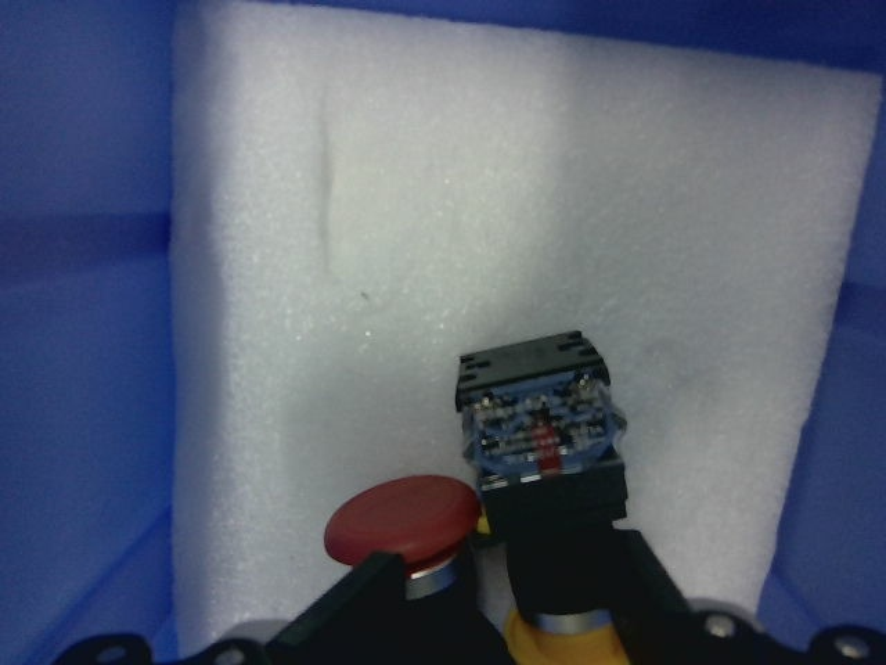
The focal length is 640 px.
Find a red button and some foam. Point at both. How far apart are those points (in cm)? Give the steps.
Red button: at (420, 518), depth ≈ 16.1 cm
Foam: at (410, 193), depth ≈ 18.0 cm
Offset in the image plane ≈ 8.6 cm
Depth offset = 18.0 − 16.1 = 1.9 cm
Total distance = √(offset in the image plane² + depth offset²) = √(8.6² + 1.9²) = 8.8 cm
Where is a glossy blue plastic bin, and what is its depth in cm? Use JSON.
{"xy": [87, 380], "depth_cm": 15.3}
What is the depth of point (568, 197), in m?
0.181
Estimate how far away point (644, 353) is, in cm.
19.0
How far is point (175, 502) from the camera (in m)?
0.198
